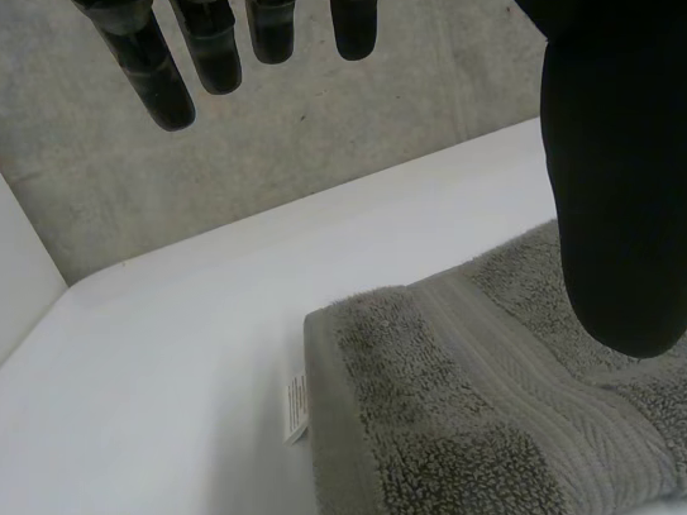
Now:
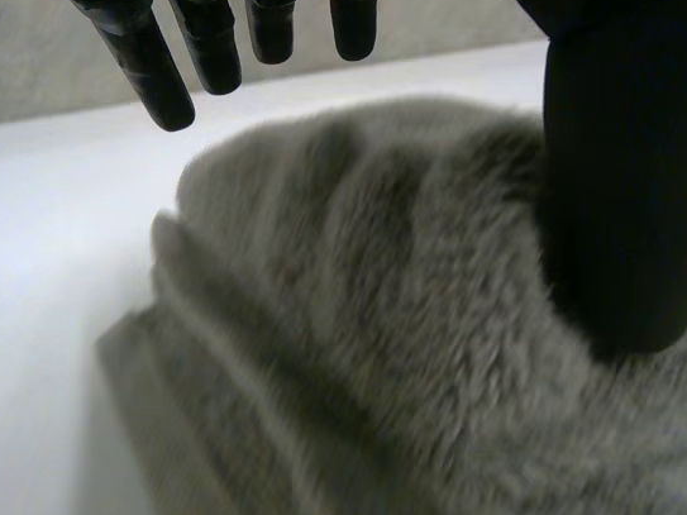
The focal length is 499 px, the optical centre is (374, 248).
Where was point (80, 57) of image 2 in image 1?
[307, 118]
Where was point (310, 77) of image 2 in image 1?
[495, 107]
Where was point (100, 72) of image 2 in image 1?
[322, 128]
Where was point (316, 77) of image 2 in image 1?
[501, 106]
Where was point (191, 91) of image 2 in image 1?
[394, 134]
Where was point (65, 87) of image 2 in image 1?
[296, 145]
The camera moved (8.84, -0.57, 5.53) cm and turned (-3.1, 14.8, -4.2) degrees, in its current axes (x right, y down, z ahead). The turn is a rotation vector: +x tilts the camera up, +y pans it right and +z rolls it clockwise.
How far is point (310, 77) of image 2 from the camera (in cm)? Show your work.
In image 1: (495, 107)
Lens distortion: small
With the camera's turn undone = (495, 107) rotated by (3.1, -14.8, 4.2) degrees = (376, 87)
Shift in x = 376 - 310 = 66 px
Pixels from centre = 376 - 374 = 2 px
Depth = (focal length × move right - pixels from centre × move ahead) / shift = (499 × 8.84 - 2 × 5.53) / 66 = (4411.16 - 11.06) / 66 = 4400.1 / 66 = 66.7 cm
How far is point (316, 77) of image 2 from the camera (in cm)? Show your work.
In image 1: (501, 106)
Lens distortion: small
With the camera's turn undone = (501, 106) rotated by (3.1, -14.8, 4.2) degrees = (381, 86)
Shift in x = 381 - 316 = 65 px
Pixels from centre = 381 - 374 = 7 px
Depth = (focal length × move right - pixels from centre × move ahead) / shift = (499 × 8.84 - 7 × 5.53) / 65 = (4411.16 - 38.71) / 65 = 4372.45 / 65 = 67.3 cm
